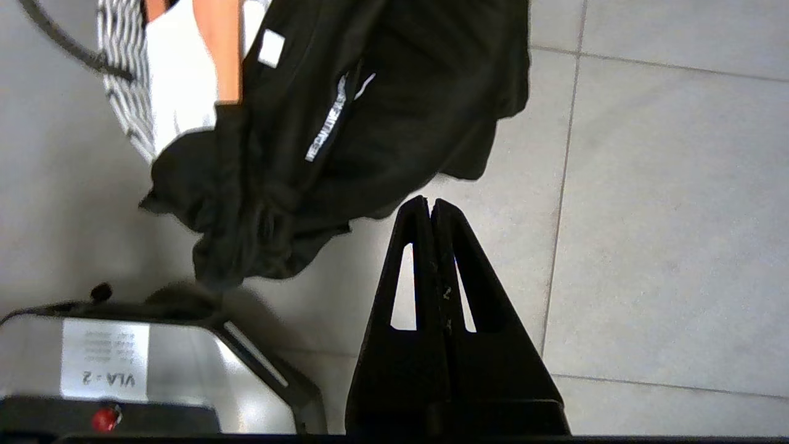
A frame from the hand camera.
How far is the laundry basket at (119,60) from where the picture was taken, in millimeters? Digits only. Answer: 394
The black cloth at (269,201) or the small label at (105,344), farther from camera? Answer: small label
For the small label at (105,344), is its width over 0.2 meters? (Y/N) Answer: N.
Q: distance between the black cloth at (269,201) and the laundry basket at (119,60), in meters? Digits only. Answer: 0.22
